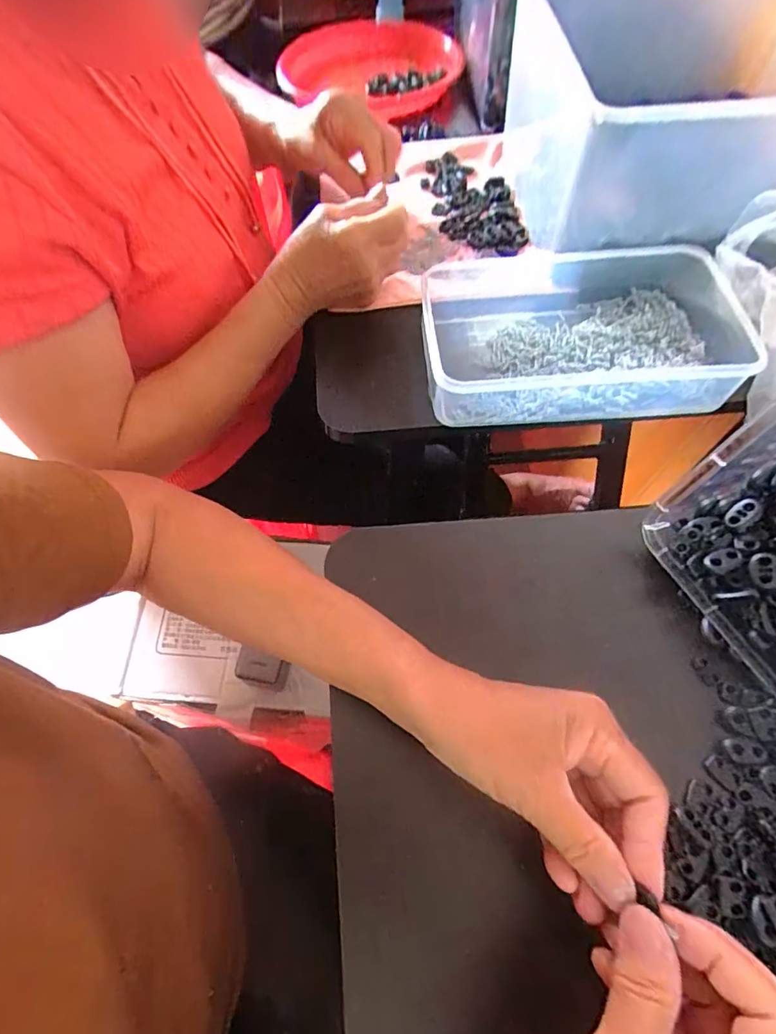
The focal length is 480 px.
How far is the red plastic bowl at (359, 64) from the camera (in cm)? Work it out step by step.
Edges: (284, 48), (456, 83)
Physical span ≈ 24.7 cm
Apparent span = sqrt((456 - 284)^2 + (83 - 48)^2) = 176 px
Depth = focal length * physical span / apparent span = 480 * 24.7 / 176 = 67.4 cm
